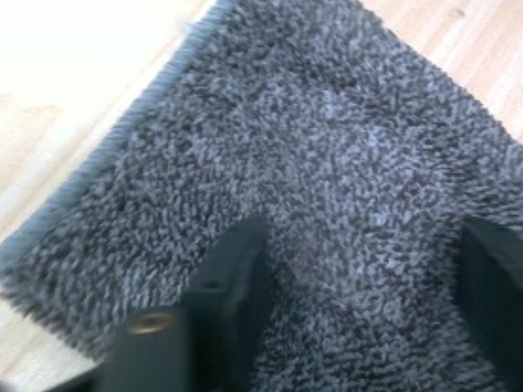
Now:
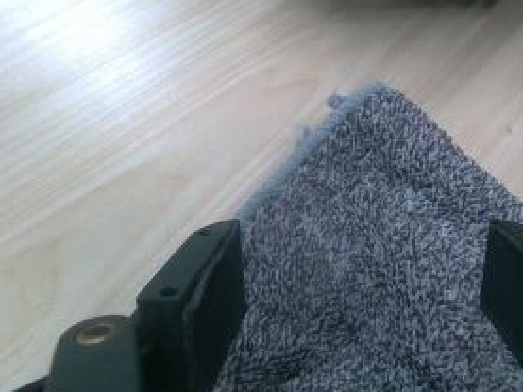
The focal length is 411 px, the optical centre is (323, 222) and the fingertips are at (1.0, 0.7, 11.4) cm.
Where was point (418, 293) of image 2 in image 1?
[339, 220]
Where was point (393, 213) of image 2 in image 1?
[308, 123]
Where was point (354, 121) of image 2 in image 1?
[248, 6]
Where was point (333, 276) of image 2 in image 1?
[238, 210]
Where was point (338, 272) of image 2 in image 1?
[245, 205]
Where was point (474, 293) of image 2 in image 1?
[410, 214]
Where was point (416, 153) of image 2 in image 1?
[333, 42]
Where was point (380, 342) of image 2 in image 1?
[298, 285]
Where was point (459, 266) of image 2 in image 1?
[391, 182]
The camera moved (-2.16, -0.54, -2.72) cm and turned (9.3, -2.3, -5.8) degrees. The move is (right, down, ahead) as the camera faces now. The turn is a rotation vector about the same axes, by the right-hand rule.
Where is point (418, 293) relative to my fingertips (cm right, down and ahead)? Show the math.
Same point in image 1: (339, 220)
Lens distortion: small
Without the rotation = (339, 220) rotated by (-9.3, 2.3, 5.8) degrees = (353, 290)
Disparity in x = 353 - 418 = -65 px
Pixels from centre = 353 - 323 = 30 px
Depth = (focal length · move right - pixels from centre · move ahead) / disparity = (411 · (-2.16) - 30 · (-2.72)) / (-65) = (-887.76 - (-81.6)) / (-65) = -806.16 / (-65) = 12.4 cm
Right of the camera = (x - centre x) · depth / focal length = (418 - 323) · 12.4 / 411 = 2.9 cm
Down from the camera = (y - centre y) · depth / focal length = (293 - 222) · 12.4 / 411 = 2.1 cm
From the fingertips = (right, down, depth) - fingertips = (2.9, 2.1, 12.4) - (1.0, 0.7, 11.4) = (1.9, 1.4, 1.0) cm
Would the fingertips close on that exact spot? maybe
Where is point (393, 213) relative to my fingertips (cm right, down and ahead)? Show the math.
Same point in image 1: (308, 123)
Lens distortion: small
Without the rotation = (308, 123) rotated by (-9.3, 2.3, 5.8) degrees = (331, 191)
Disparity in x = 331 - 393 = -62 px
Pixels from centre = 331 - 323 = 8 px
Depth = (focal length · move right - pixels from centre · move ahead) / disparity = (411 · (-2.16) - 8 · (-2.72)) / (-62) = (-887.76 - (-21.76)) / (-62) = -866 / (-62) = 14.0 cm
Right of the camera = (x - centre x) · depth / focal length = (393 - 323) · 14.0 / 411 = 2.4 cm
Down from the camera = (y - centre y) · depth / focal length = (213 - 222) · 14.0 / 411 = -0.3 cm
From the fingertips = (right, down, depth) - fingertips = (2.4, -0.3, 14.0) - (1.0, 0.7, 11.4) = (1.4, -1.0, 2.6) cm
Would the fingertips close on that exact spot? no
